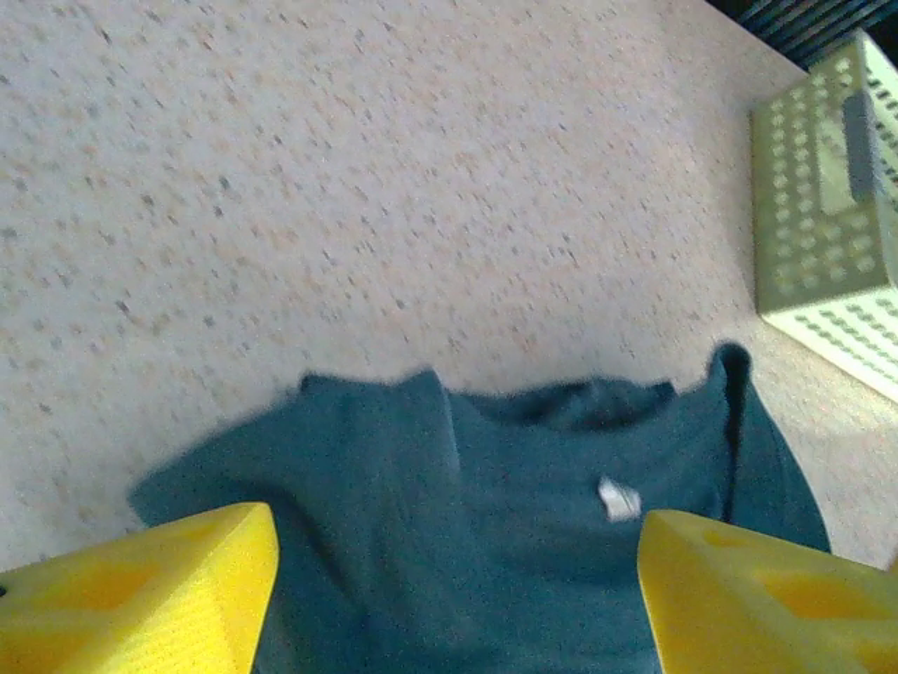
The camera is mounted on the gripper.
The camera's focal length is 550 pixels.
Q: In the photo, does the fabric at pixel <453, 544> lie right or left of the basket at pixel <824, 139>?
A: Left
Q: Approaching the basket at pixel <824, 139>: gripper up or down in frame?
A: Up
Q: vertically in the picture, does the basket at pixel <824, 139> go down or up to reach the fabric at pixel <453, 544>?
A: Down
